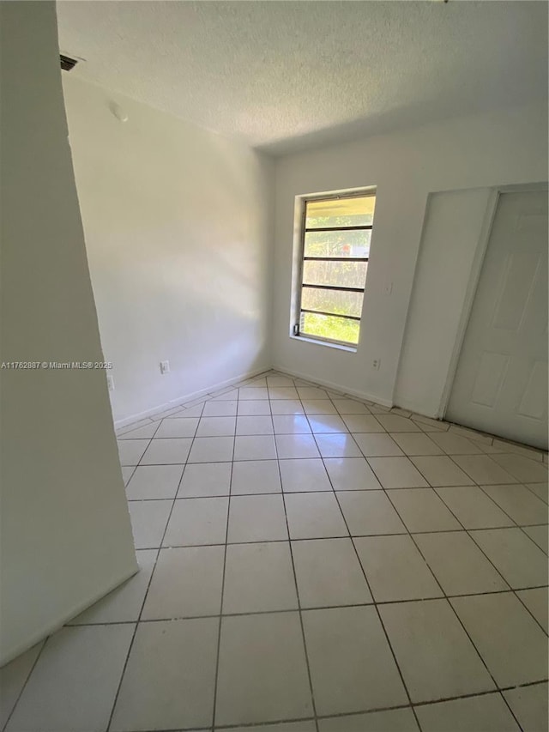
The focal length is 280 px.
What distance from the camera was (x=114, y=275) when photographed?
2.12 m

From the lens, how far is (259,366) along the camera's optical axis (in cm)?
367

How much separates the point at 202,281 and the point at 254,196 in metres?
1.10

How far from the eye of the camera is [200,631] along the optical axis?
43.4 inches

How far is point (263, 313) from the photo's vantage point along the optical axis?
11.5 feet

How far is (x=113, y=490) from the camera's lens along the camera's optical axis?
1139 mm

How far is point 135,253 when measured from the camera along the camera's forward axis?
221 centimetres

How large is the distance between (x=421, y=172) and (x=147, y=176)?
7.06 feet

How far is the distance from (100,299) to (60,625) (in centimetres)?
184

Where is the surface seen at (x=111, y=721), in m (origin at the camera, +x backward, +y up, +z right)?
(-0.88, -1.10, -0.50)

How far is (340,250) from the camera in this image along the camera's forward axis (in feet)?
9.82

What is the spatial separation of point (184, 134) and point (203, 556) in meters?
2.94

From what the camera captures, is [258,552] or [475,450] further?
[475,450]

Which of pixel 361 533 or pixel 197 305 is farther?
pixel 197 305

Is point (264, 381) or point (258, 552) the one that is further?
point (264, 381)

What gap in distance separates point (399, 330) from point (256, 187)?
207 cm

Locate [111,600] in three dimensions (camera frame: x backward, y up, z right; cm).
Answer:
(-120, -98, -69)

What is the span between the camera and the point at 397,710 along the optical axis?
0.92m

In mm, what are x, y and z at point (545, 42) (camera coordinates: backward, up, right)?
(-1358, 1542, 1290)

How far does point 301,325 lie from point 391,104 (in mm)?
2092

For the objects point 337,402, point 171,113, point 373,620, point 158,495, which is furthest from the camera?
point 337,402

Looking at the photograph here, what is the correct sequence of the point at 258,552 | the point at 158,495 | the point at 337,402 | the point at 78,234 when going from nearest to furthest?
the point at 78,234
the point at 258,552
the point at 158,495
the point at 337,402

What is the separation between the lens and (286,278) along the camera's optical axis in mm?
3352
